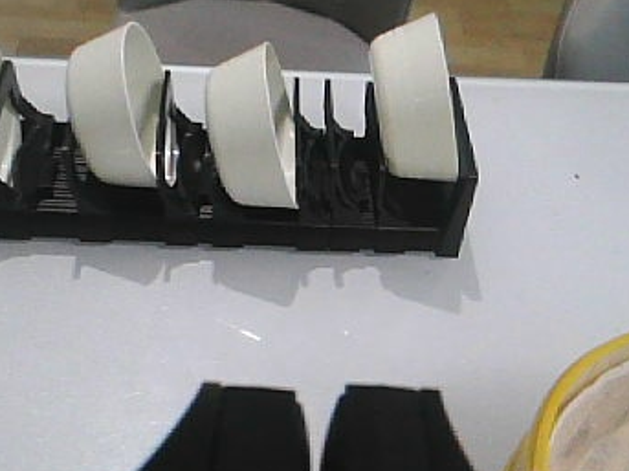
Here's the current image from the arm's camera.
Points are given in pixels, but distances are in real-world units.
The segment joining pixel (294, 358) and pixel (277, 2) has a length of 993 millimetres.
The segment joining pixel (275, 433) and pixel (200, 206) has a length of 559 millimetres.
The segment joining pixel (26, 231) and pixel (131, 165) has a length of 94 millimetres.
